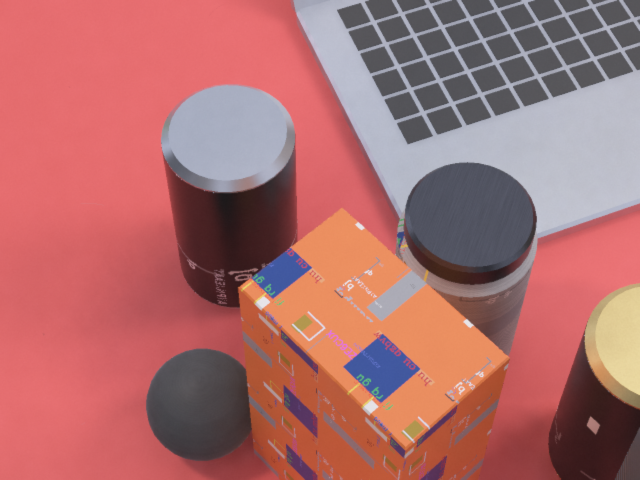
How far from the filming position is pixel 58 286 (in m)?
0.763

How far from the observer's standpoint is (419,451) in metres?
0.543

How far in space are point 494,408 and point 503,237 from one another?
8.9 centimetres

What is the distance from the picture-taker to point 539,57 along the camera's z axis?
2.738ft

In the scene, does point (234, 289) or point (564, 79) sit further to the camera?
point (564, 79)

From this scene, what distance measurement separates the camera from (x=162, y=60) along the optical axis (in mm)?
849

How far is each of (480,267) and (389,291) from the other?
78 mm

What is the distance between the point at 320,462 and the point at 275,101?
18.1cm

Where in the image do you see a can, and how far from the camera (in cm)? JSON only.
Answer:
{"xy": [230, 186], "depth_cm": 65.4}

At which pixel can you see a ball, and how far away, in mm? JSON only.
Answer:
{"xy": [200, 404], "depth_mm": 665}

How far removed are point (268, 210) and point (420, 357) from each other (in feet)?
0.526

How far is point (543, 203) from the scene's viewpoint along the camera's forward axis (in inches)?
30.66

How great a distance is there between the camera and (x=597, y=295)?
29.94 inches

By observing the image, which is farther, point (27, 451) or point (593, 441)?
point (27, 451)

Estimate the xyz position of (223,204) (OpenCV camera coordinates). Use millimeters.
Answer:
(-47, -17, 664)

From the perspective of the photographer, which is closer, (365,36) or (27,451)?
(27,451)

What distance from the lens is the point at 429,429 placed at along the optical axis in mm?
532

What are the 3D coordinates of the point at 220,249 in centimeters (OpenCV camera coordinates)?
(-5.1, 0.5, 70.0)

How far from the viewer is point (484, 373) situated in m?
0.543
